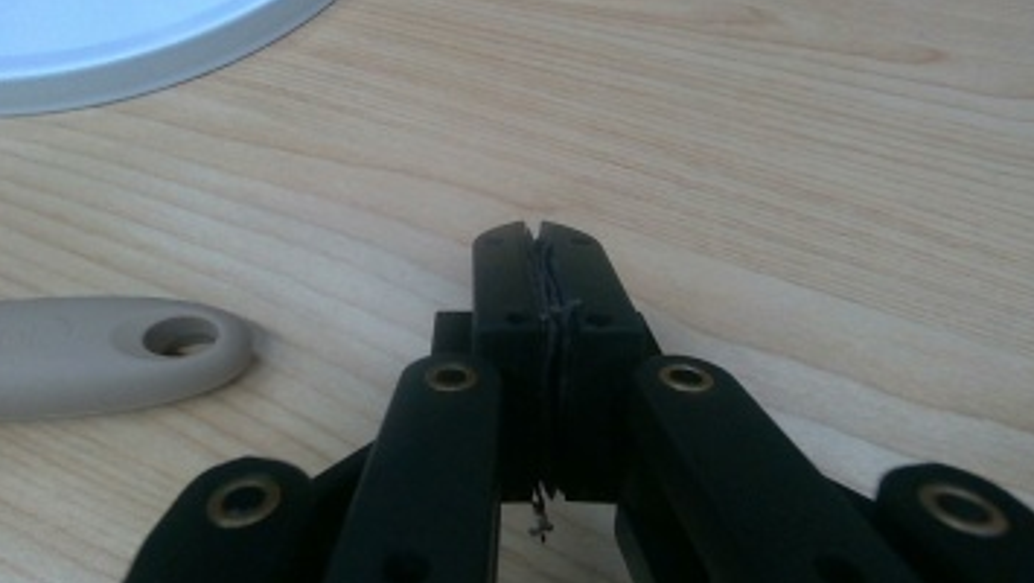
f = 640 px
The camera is 0.122 m above the table.
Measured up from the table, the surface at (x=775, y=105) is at 0.000 m.
